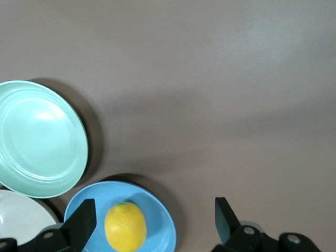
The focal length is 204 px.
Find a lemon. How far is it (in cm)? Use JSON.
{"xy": [125, 227], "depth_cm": 30.5}
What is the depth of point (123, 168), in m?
0.339
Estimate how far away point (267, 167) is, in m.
0.308
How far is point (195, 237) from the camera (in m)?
0.353
